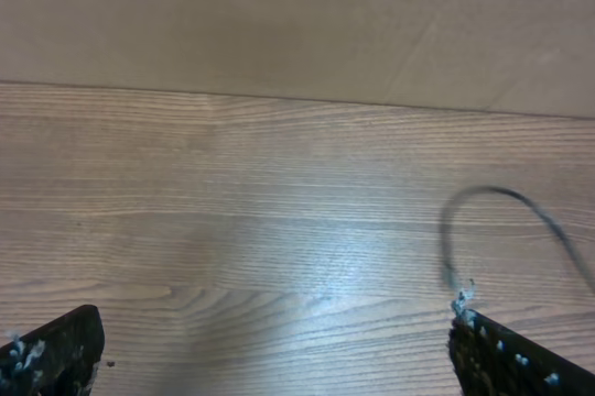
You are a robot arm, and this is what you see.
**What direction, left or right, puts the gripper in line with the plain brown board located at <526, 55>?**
It's right for the plain brown board located at <526, 55>.

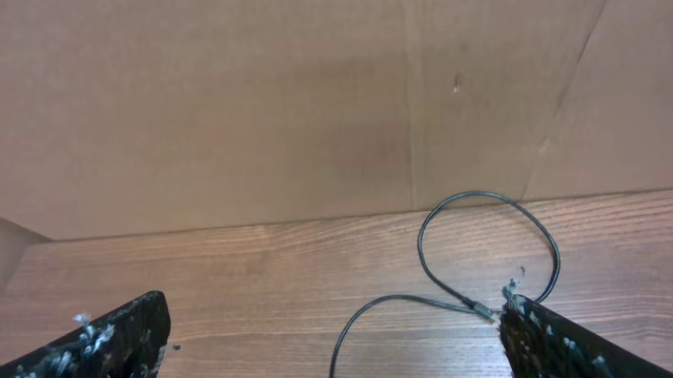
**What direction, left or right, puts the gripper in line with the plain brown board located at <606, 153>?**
It's right for the plain brown board located at <606, 153>.

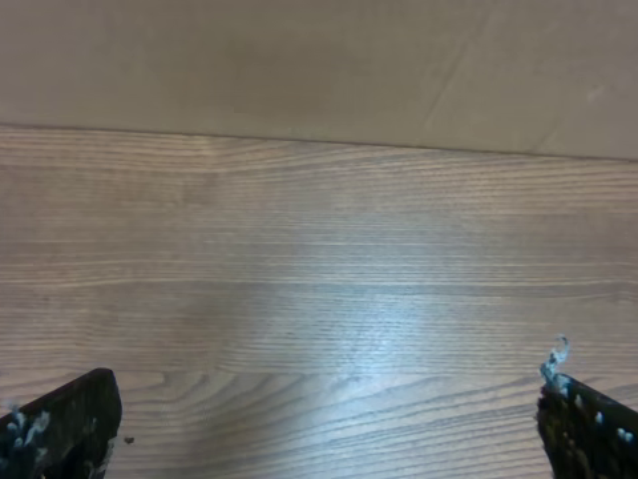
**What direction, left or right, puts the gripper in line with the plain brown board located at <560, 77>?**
It's right for the plain brown board located at <560, 77>.

